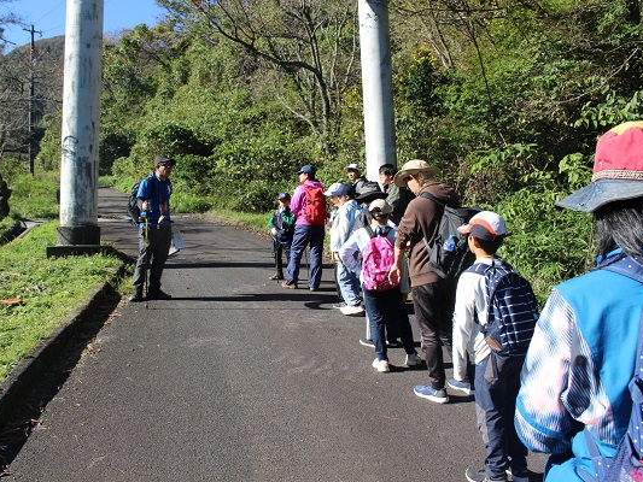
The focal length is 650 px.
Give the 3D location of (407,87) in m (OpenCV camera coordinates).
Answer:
(1.98, -3.55, 15.06)

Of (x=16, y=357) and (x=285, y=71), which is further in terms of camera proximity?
(x=285, y=71)

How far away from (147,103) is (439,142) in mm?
41111

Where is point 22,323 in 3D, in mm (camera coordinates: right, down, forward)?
(-3246, 897, 7039)

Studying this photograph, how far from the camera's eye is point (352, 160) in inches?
665

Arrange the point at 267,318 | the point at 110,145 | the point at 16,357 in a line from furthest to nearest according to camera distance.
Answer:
the point at 110,145
the point at 267,318
the point at 16,357

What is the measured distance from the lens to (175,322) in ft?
25.4

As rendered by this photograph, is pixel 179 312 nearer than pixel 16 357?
No

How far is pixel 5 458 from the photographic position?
425cm

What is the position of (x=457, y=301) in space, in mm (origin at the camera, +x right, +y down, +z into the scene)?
(852, 381, 4078)

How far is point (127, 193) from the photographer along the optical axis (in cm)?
3825

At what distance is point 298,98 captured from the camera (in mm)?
23838

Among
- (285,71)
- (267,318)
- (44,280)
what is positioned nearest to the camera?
(267,318)

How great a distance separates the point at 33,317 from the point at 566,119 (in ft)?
29.4

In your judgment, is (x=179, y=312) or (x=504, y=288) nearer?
(x=504, y=288)

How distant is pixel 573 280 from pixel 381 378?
4.14 m

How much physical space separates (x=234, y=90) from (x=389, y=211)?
2710 cm

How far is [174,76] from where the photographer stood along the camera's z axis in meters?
46.2

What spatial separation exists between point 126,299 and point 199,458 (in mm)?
5073

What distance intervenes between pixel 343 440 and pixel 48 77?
27224 mm

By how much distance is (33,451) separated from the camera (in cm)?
437

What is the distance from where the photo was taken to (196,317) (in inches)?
314

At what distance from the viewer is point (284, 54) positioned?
22.3 metres
